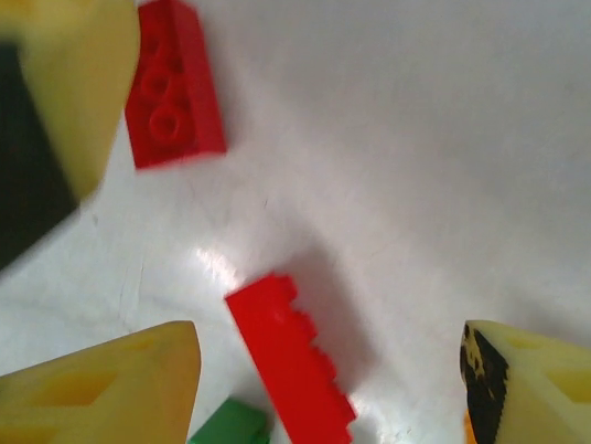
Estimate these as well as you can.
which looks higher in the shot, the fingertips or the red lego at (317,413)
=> the fingertips
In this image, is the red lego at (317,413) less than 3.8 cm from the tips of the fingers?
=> no
